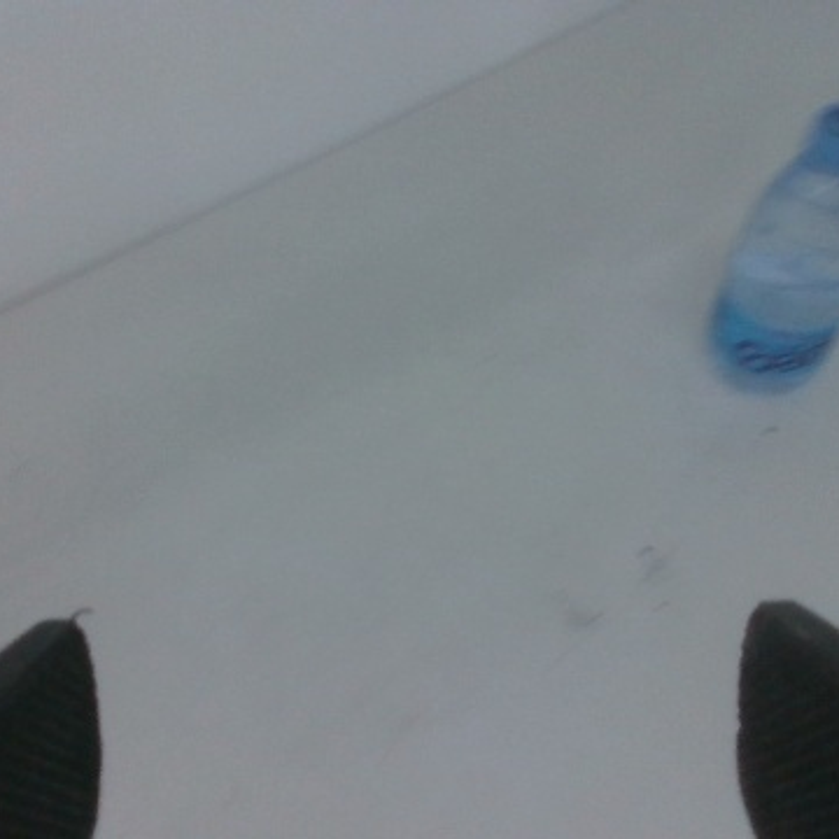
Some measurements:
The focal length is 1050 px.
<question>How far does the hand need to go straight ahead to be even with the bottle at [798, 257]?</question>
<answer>Along where the gripper points, the separation between its tips and the bottle at [798, 257] is 38.6 cm.</answer>
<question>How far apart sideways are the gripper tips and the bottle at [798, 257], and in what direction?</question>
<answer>The lateral shift required before the jaws line up with the bottle at [798, 257] is 19.1 cm to the right.</answer>
